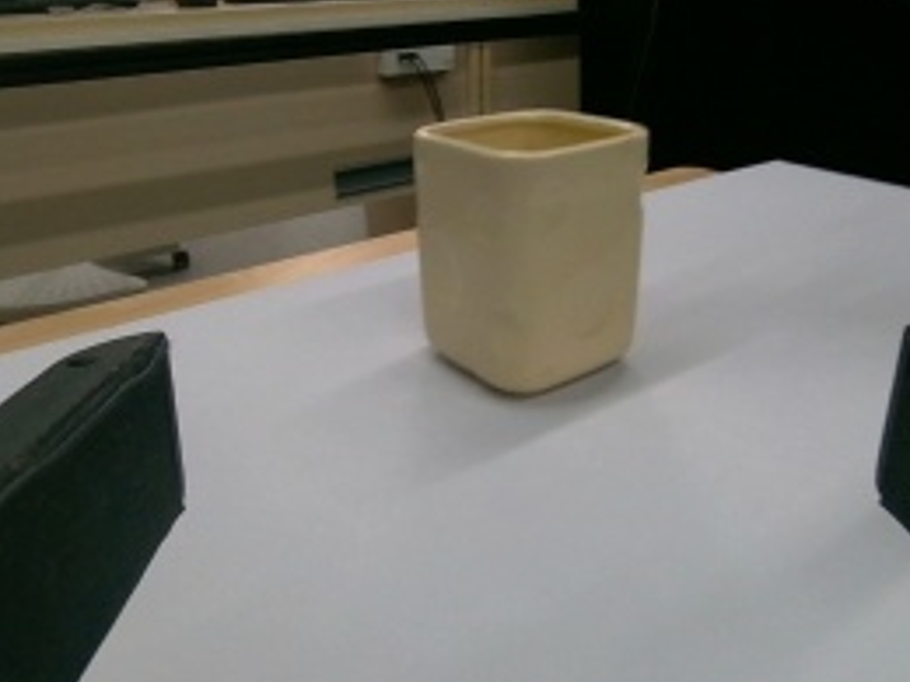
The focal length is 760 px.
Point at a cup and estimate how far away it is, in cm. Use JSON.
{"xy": [526, 173], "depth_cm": 28.9}
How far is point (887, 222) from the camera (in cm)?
54.5
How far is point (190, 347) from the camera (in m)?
0.395
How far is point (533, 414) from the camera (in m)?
0.326
